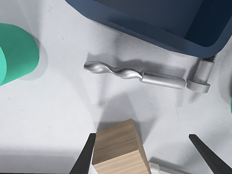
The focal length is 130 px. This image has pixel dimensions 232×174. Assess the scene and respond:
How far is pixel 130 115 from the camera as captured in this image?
14.6 cm

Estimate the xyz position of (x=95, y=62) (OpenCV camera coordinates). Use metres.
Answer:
(-0.018, -0.022, 0.118)

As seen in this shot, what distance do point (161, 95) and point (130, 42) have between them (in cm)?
6.4

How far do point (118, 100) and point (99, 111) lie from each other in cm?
2.4

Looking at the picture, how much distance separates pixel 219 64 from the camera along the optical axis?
5.08 inches

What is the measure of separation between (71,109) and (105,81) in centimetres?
4.8

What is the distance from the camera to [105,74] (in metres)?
0.128

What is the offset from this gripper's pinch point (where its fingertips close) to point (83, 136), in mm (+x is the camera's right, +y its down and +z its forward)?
(-64, 11, 26)

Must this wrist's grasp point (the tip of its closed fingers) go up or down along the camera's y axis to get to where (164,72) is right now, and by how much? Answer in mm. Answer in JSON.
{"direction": "up", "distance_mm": 61}

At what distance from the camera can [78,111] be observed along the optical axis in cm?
14.1

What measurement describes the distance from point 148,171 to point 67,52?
130 mm

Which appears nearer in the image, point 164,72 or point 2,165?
point 164,72

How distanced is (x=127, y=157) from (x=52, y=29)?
0.412ft

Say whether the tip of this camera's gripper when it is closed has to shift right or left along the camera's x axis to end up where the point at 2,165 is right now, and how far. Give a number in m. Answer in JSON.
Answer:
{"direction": "left", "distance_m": 0.167}

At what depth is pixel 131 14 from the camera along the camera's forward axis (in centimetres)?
10.8

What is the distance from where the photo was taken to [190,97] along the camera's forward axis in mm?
141

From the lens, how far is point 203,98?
14.2cm

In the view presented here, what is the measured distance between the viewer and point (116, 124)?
0.482 ft

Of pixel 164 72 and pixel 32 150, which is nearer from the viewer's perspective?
pixel 164 72

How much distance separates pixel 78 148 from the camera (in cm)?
15.9

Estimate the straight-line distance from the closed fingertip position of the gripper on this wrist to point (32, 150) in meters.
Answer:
0.133

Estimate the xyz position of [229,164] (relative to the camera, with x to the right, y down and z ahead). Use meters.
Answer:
(0.156, 0.107, 0.180)

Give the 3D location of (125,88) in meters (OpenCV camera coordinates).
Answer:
(0.010, 0.002, 0.134)

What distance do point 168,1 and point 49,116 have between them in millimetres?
157

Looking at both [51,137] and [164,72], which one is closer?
[164,72]
